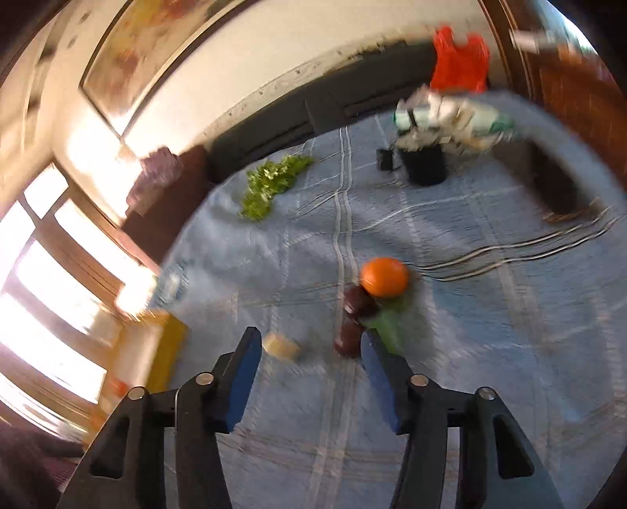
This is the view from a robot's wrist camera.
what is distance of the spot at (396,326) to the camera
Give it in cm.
17.4
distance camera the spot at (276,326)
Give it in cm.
23.7
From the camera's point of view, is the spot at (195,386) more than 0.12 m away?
No.
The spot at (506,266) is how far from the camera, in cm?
14.1
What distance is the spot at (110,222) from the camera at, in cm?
244.1
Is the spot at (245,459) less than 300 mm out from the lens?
Yes.
